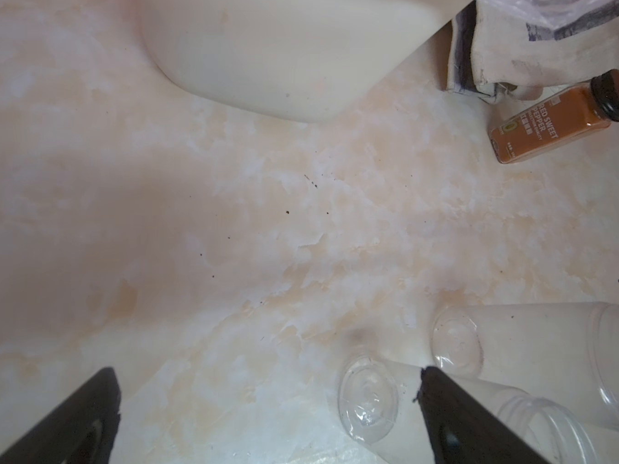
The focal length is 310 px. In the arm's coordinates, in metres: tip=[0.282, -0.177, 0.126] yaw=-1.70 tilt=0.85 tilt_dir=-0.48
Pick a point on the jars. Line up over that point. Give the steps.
Jars: pixel (370, 393)
Spot straight below the gripper: (206, 345)
Offset right in the image ≈ 0.121 m
Offset up in the image ≈ -0.035 m
Image right, in the arm's axes = (cos(yaw), sin(yaw)) = (cos(-1.70), sin(-1.70)) = (-0.129, -0.992)
Image up, in the arm's axes = (-sin(yaw), cos(yaw)) = (0.992, -0.129)
Move = offset right × image right + offset up × image up = 0.121 × (-0.129, -0.992) + (-0.035) × (0.992, -0.129) = (-0.050, -0.116) m
Goal = tip + move = (0.282, -0.177) + (-0.050, -0.116) = (0.232, -0.293) m
Length of the move = √((-0.050)² + (-0.116)²) = 0.126 m
Lined up to begin with (within 0.02 m)? 0.126 ≥ 0.02, so no
